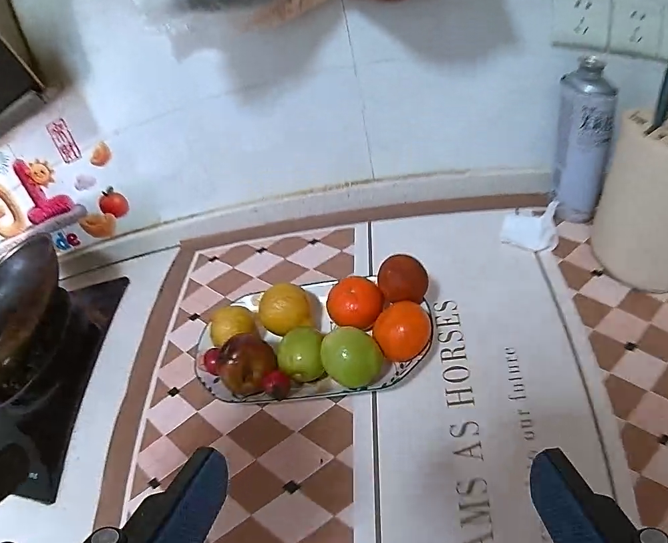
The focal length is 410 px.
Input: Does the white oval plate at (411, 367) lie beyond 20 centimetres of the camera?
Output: yes
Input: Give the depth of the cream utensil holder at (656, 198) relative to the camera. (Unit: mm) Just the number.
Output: 349
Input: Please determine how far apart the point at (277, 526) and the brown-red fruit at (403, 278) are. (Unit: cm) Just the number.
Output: 27.9
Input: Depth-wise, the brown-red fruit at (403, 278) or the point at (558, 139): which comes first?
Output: brown-red fruit at (403, 278)
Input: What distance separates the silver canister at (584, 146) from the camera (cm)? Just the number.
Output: 46.1
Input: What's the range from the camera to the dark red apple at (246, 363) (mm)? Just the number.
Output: 405
